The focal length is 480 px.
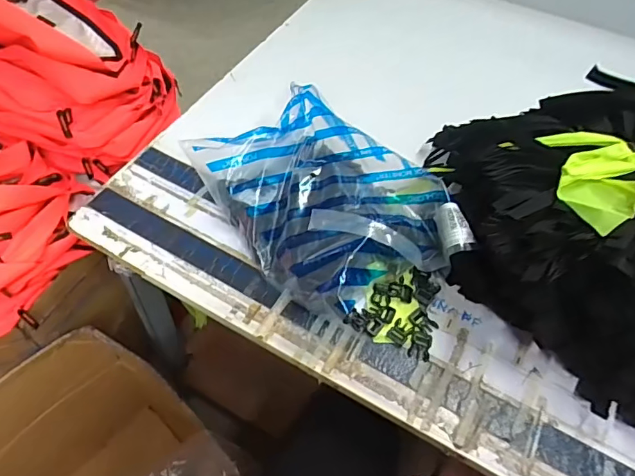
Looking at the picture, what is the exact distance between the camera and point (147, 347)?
1.142 meters

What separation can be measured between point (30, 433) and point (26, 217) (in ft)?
2.122

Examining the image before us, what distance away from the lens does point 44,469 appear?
109.0cm

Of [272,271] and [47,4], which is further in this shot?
[47,4]

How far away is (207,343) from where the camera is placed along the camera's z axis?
1.136m

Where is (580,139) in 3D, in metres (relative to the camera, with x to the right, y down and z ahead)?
(0.288, -0.108, 0.545)

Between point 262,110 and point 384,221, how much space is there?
337 mm

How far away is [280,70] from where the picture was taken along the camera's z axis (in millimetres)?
859

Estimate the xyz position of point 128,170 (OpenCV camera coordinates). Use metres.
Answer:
(-0.273, -0.097, 0.678)

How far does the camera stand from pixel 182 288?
57.2cm

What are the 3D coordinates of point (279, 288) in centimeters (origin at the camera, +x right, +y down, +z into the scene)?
(-4.6, 6.1, 57.7)

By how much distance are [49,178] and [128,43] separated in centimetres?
28.8

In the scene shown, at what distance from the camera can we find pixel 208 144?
23.91 inches

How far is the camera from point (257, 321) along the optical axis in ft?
1.814

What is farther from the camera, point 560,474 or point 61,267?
point 61,267

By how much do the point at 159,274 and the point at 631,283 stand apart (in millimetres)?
488

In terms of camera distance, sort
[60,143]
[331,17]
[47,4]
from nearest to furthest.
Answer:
[60,143] < [47,4] < [331,17]

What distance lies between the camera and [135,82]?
2.830 ft

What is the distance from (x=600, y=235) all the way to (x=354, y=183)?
26.5cm

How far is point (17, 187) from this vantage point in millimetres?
719

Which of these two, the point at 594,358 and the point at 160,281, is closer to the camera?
the point at 594,358

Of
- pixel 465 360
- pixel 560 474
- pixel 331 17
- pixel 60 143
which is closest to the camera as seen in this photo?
pixel 560 474

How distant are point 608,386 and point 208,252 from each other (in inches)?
18.24
